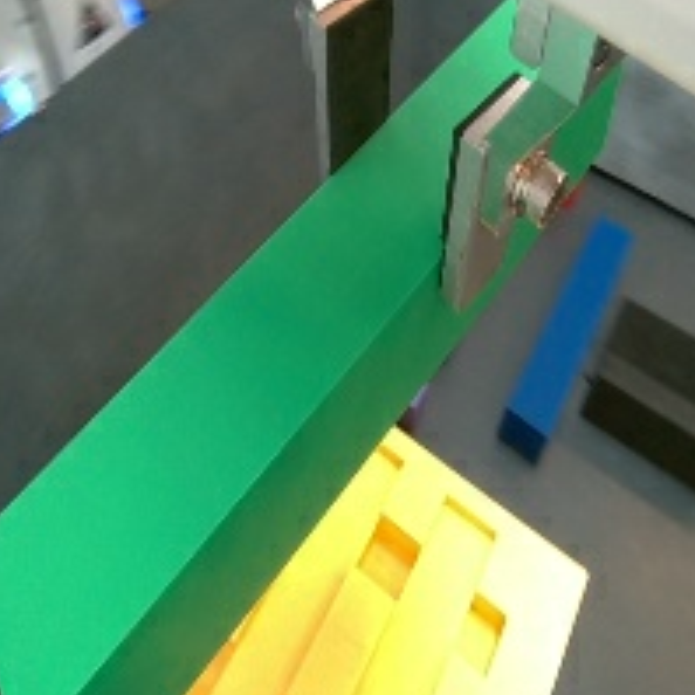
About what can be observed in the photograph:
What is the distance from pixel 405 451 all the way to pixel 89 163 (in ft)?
0.938

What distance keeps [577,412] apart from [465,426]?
0.323 ft

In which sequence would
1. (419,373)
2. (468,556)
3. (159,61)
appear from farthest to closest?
(159,61), (468,556), (419,373)

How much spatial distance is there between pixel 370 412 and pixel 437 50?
1.935ft

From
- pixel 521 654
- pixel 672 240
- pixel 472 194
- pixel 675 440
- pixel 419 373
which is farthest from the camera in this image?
pixel 672 240

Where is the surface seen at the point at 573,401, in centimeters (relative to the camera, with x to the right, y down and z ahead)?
(19.7, 3.5, 47.0)

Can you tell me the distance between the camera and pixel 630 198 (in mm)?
577

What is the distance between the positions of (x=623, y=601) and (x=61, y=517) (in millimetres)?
394

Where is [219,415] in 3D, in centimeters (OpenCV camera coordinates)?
(-3.0, 1.2, 13.2)

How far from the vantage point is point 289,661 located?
1.134ft

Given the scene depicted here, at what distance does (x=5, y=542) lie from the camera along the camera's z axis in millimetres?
123

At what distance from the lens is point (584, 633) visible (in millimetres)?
386

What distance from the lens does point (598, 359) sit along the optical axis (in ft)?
1.592

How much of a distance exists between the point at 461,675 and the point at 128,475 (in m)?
0.265

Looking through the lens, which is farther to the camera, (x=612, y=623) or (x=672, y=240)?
(x=672, y=240)

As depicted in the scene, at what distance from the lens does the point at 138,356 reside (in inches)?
17.26

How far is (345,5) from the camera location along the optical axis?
14.0 centimetres

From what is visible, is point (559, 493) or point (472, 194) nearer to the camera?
point (472, 194)

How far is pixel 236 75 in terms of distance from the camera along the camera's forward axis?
1.627 feet

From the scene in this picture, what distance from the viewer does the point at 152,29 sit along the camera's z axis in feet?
1.469

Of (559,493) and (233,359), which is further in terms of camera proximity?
(559,493)

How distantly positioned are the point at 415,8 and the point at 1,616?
65.0cm

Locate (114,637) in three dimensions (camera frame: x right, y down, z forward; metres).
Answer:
(-0.047, 0.044, 0.114)
